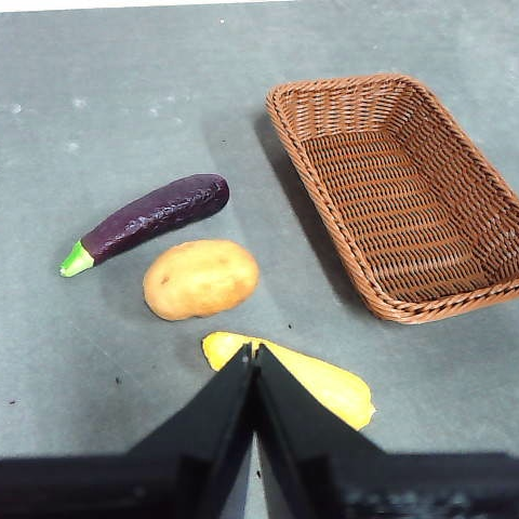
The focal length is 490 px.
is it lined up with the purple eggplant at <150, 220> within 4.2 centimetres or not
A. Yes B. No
B. No
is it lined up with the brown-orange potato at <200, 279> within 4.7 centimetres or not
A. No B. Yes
A. No
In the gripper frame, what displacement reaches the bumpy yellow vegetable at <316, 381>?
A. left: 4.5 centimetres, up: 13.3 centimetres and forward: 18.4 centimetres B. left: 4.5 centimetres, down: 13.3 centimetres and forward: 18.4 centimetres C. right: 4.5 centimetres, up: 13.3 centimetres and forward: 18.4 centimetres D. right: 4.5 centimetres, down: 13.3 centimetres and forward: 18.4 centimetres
D. right: 4.5 centimetres, down: 13.3 centimetres and forward: 18.4 centimetres
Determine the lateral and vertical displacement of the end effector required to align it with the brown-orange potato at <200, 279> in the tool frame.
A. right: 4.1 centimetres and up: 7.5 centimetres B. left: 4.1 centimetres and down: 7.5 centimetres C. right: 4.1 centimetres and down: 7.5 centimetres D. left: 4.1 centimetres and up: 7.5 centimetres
B. left: 4.1 centimetres and down: 7.5 centimetres
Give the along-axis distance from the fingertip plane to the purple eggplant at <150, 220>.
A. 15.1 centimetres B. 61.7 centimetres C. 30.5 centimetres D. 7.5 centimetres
C. 30.5 centimetres
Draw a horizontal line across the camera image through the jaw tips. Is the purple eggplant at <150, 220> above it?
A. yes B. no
A. yes
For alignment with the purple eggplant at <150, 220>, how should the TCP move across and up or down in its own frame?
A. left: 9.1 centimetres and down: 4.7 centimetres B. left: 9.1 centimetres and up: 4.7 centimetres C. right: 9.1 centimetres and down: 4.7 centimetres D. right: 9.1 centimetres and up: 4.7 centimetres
A. left: 9.1 centimetres and down: 4.7 centimetres
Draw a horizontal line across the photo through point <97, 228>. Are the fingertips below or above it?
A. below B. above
A. below
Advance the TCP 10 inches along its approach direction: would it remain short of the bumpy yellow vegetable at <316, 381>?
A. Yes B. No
B. No
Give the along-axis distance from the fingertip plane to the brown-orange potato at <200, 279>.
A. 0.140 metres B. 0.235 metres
B. 0.235 metres
